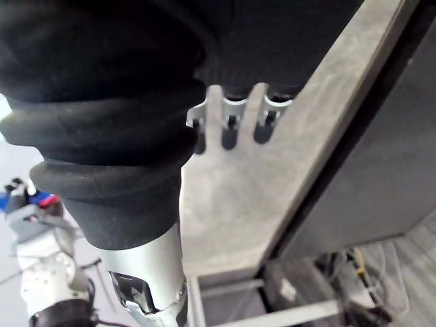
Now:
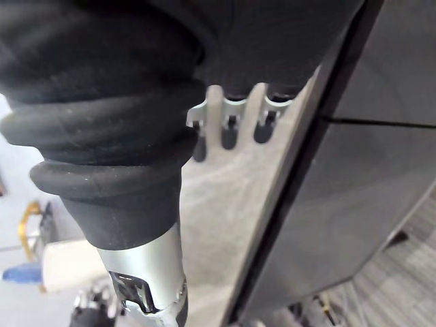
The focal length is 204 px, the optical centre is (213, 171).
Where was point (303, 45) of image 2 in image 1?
on the gripper
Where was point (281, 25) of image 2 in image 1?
on the gripper
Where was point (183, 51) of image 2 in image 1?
on the gripper
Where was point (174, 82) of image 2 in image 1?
on the gripper
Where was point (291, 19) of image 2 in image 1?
on the gripper
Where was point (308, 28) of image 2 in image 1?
on the gripper
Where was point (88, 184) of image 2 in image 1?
on the gripper
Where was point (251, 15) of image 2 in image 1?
on the gripper
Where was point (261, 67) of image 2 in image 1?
on the gripper
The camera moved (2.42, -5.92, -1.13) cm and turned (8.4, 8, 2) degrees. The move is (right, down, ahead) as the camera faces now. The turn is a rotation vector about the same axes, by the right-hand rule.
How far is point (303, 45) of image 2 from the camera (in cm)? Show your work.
Match in image 1: it moves with the camera, so can't triangulate
Depth ≈ 6.7 cm
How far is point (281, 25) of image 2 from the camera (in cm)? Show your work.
Match in image 1: it moves with the camera, so can't triangulate
Depth ≈ 5.7 cm
